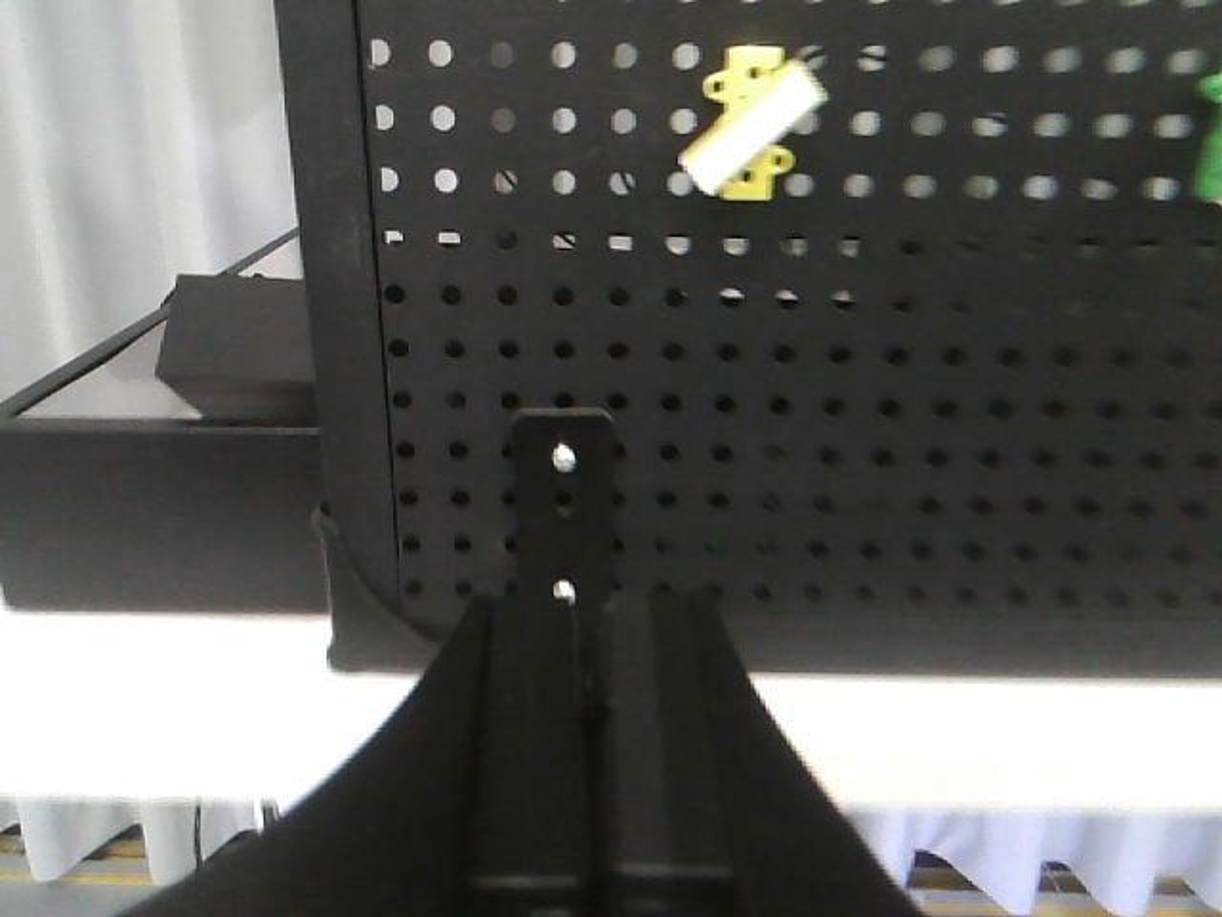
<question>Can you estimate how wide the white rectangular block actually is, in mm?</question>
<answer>That'd be about 11 millimeters.</answer>
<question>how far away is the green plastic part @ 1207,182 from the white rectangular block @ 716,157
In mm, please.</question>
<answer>131 millimeters or so.</answer>
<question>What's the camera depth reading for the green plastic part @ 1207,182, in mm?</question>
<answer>It's roughly 248 millimeters from the lens.</answer>
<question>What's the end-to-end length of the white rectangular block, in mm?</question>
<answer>That's around 37 millimeters.</answer>
